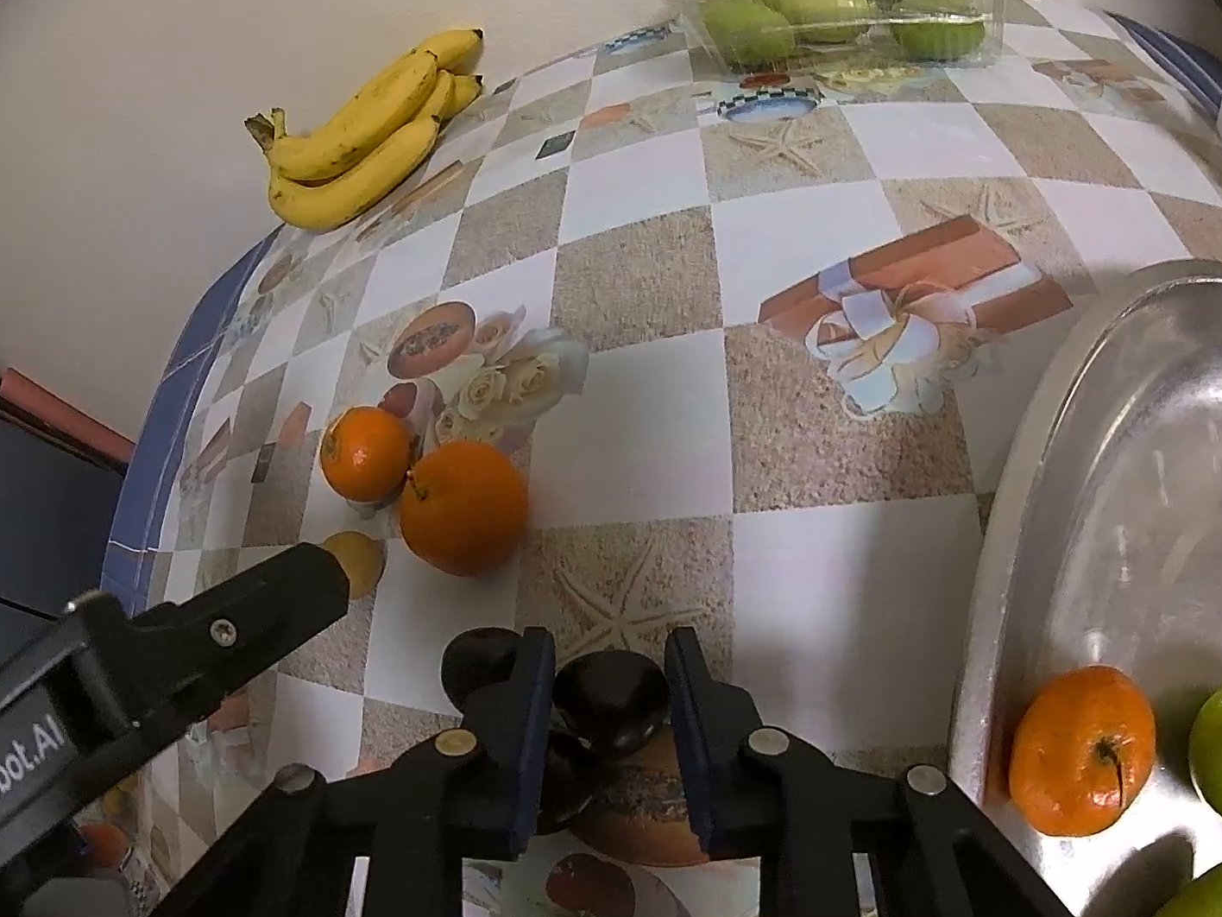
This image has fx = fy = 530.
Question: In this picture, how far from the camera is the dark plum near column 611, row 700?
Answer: The dark plum near column 611, row 700 sits about 11.6 cm away.

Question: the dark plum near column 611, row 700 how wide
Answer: Around 2.6 cm, I'd say.

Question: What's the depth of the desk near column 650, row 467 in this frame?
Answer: Estimated at 15.4 cm.

